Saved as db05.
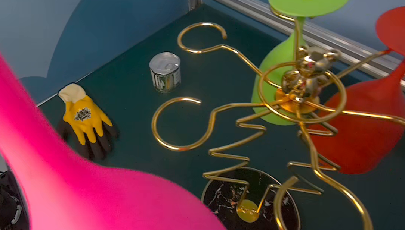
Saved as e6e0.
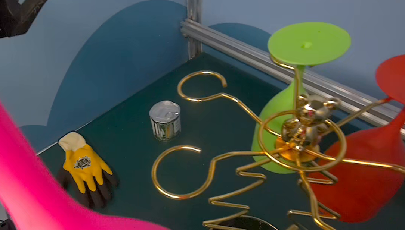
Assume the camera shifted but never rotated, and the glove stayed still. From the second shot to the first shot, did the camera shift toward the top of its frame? no
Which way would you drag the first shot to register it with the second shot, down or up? down
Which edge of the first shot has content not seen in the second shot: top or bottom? bottom
